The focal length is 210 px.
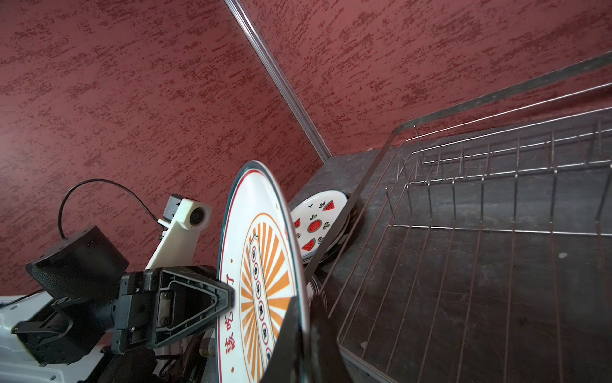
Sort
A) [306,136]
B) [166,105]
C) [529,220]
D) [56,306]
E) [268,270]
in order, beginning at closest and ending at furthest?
[268,270] → [56,306] → [529,220] → [166,105] → [306,136]

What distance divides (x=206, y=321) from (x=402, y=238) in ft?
1.043

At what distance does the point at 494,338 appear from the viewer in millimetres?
215

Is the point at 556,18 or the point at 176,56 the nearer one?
the point at 556,18

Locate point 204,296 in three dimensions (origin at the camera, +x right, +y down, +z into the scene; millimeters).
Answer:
(-106, 111, 231)

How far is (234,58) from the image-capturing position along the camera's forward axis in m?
0.751

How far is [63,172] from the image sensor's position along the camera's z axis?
528mm

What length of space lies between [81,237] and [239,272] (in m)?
0.186

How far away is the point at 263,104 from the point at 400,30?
49.8cm

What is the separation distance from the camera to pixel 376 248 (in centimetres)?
37.8

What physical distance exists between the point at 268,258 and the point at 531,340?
259 millimetres

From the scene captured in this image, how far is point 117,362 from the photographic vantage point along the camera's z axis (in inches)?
12.69

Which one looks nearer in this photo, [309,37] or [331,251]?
[331,251]

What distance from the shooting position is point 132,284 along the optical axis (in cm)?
20.7

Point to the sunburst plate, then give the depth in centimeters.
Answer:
(261, 265), 15.2 centimeters

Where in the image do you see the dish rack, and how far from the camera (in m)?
(480,232), 0.301 m

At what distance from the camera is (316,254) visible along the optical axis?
294 mm

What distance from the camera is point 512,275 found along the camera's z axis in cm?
24.4

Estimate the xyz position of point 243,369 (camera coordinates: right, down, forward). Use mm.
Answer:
(-45, 130, 163)
